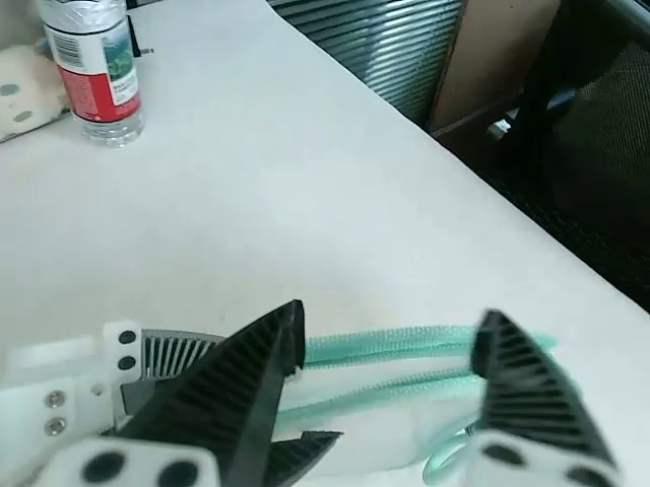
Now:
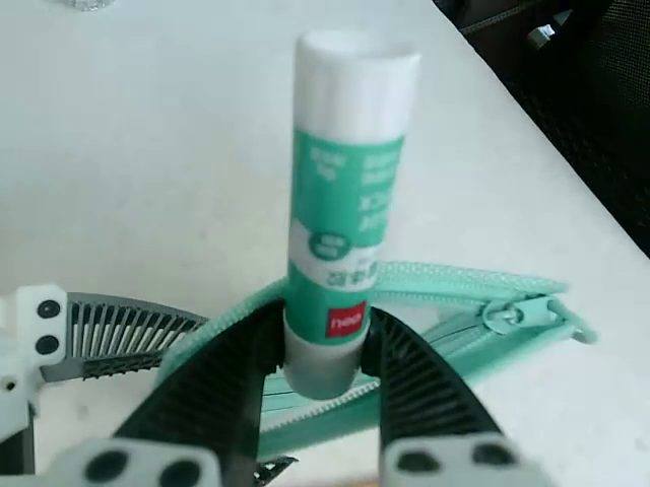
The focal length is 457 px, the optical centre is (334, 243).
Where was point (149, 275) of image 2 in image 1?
hidden
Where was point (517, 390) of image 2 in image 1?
hidden
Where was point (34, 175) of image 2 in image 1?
[78, 317]
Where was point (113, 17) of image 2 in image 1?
[139, 194]
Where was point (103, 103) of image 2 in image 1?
[133, 256]
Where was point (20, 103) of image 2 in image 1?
[67, 264]
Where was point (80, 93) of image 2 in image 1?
[115, 251]
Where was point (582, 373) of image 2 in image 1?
hidden
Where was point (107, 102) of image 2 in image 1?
[136, 255]
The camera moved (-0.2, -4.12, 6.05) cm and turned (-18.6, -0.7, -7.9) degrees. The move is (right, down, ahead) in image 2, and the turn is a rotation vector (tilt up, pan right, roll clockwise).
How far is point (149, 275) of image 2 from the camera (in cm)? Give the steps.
In image 1: hidden, so can't triangulate
Depth by eye ≈ 27.9 cm
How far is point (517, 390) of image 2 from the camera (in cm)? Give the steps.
In image 1: hidden, so can't triangulate
Depth by eye ≈ 31.2 cm
